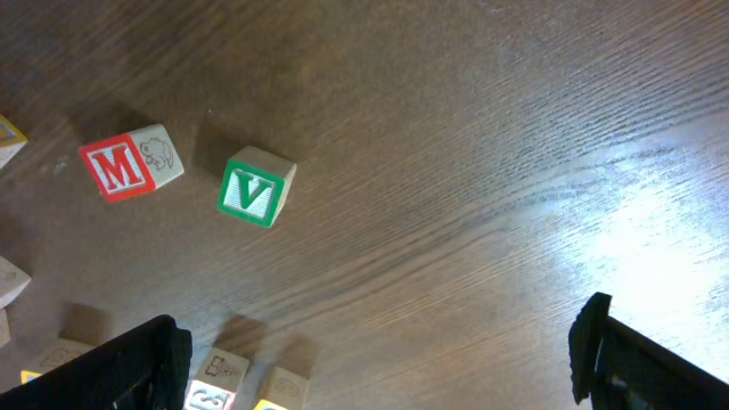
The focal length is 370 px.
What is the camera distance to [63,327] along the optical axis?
10.33 inches

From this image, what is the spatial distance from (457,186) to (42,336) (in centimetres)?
31.1

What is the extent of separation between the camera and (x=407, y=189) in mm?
214

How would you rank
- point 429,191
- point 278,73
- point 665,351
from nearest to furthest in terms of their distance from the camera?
1. point 665,351
2. point 278,73
3. point 429,191

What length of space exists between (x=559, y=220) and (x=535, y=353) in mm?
103

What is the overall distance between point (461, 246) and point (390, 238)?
44mm

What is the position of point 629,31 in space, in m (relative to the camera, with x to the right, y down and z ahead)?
(0.132, -0.085, 0.179)

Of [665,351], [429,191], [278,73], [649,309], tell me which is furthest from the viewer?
[649,309]

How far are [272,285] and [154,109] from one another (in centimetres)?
12.6

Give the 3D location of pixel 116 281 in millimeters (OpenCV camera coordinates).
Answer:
(-164, 52, 246)

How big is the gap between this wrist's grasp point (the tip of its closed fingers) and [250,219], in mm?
115

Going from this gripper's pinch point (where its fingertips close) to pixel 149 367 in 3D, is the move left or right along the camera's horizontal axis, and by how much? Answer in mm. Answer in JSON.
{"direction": "left", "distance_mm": 44}

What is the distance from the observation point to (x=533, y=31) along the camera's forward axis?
0.181m

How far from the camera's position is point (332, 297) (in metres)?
0.244

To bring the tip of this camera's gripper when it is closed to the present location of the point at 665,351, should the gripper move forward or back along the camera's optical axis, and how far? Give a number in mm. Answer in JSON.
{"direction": "back", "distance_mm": 23}

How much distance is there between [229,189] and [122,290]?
13.3 centimetres

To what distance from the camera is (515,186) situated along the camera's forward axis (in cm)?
21.1

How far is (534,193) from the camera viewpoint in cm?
21.2

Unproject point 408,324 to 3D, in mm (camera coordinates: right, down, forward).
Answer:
(32, 82, 251)

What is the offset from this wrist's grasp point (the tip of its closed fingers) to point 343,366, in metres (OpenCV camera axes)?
(-0.013, 0.083, 0.172)

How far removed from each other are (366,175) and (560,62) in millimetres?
116

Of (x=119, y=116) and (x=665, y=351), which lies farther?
(x=119, y=116)

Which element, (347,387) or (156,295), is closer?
(156,295)

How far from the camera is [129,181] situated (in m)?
0.184

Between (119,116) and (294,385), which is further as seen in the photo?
(294,385)

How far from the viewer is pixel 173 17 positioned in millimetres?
184

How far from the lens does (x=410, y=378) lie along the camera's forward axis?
0.269m
